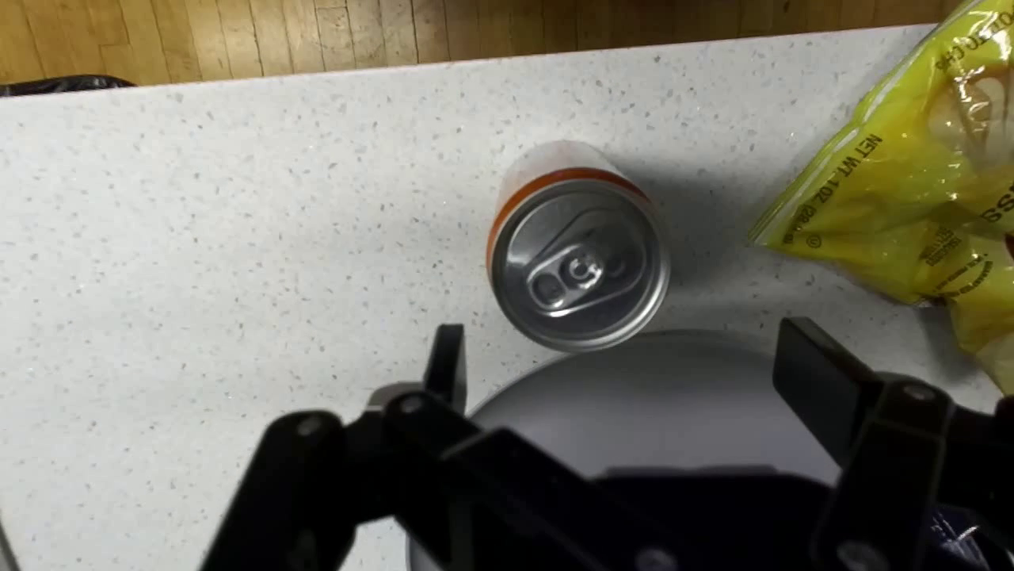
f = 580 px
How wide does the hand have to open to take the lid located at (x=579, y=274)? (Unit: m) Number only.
0.053
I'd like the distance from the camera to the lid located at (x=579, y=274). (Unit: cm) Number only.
17.9
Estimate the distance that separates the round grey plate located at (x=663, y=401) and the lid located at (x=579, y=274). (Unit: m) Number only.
0.143
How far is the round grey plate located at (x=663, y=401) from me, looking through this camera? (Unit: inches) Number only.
11.6
